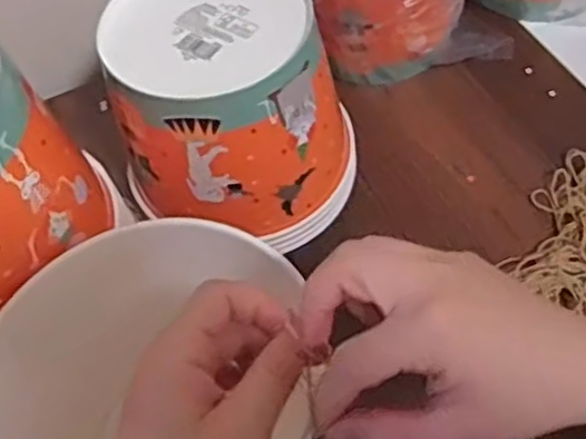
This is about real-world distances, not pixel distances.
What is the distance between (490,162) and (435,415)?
12.78 inches

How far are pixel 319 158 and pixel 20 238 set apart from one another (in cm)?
19.3

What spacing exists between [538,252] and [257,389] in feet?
0.931

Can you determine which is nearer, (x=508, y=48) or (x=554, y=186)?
(x=554, y=186)

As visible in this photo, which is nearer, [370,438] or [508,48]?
[370,438]

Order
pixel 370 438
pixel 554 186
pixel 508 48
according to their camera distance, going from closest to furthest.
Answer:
pixel 370 438
pixel 554 186
pixel 508 48

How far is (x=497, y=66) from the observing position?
61.8 centimetres

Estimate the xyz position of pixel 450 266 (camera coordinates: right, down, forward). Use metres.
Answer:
(0.063, 0.019, 0.295)

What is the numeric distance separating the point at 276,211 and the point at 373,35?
15.9 cm

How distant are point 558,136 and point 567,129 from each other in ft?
0.038

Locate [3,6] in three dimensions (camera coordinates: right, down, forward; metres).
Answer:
(-0.227, -0.171, 0.617)

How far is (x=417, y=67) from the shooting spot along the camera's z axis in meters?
0.606

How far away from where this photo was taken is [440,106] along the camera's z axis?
60.1 cm

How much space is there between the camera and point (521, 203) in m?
0.545

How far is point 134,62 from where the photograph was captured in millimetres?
452

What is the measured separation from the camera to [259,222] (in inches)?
20.16

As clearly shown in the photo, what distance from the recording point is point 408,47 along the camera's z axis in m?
0.584

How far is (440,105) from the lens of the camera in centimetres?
60.2

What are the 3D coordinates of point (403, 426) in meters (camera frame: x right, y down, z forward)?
(0.042, 0.076, 0.283)

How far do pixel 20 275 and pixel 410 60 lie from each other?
338mm

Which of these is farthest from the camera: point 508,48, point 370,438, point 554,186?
point 508,48

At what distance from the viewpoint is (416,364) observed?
0.276 metres
